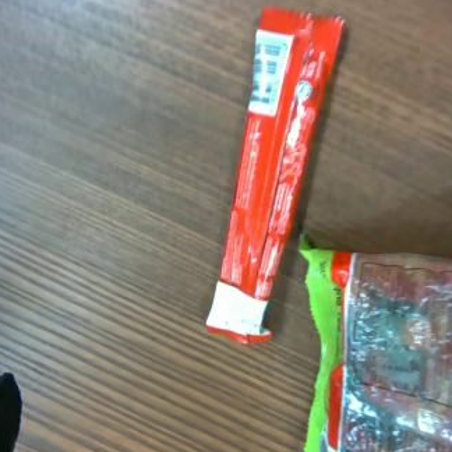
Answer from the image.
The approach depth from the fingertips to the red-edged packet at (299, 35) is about 5.2 in.
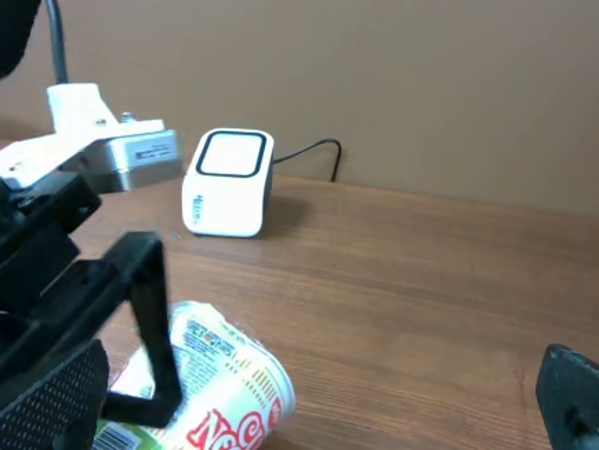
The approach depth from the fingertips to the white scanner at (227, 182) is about 14.8 in.
